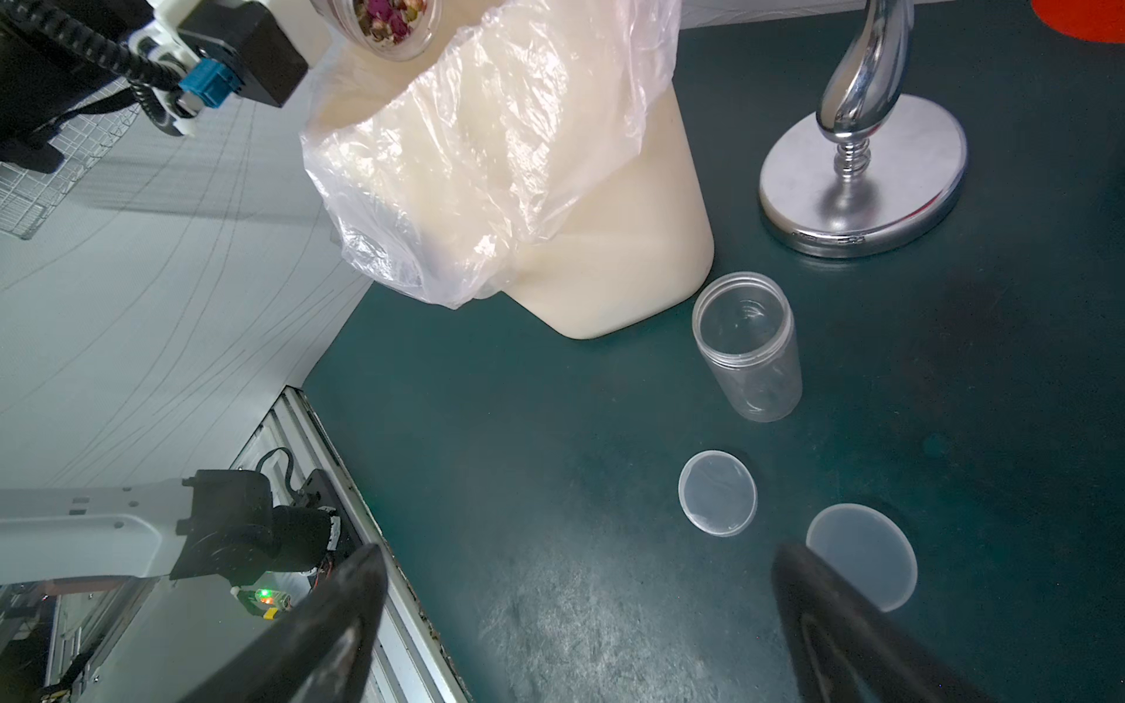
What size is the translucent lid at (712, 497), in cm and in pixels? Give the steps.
Physical span ≈ 5.5 cm
Edge pixels: (690, 520), (744, 466)
Span in the image = √((744 − 690)² + (520 − 466)²) = 76 px
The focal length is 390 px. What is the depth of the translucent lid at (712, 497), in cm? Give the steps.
Distance from the camera = focal length × physical span / span in the image = 390 × 5.5 / 76 = 28.2 cm
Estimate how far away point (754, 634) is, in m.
0.255
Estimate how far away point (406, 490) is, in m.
0.450
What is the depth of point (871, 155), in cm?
32.3
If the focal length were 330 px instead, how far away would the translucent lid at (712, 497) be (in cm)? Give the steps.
Distance from the camera = focal length × physical span / span in the image = 330 × 5.5 / 76 = 23.9 cm
